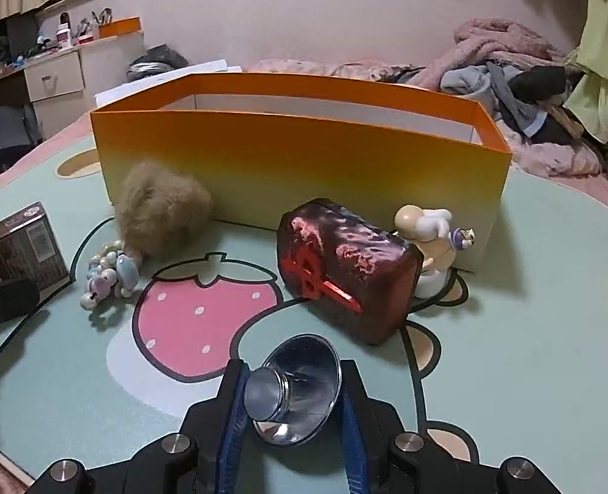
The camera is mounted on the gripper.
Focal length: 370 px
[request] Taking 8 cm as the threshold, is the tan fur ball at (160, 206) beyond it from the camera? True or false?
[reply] True
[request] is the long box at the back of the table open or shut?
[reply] it's open at the top.
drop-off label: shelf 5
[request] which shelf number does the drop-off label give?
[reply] the label says shelf 5.
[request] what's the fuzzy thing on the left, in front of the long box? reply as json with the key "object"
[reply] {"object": "fluffy tan pom-pom or ball of fur"}
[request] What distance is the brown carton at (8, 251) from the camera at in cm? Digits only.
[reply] 14.0
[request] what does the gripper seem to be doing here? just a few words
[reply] holding or picking up a shiny metal object
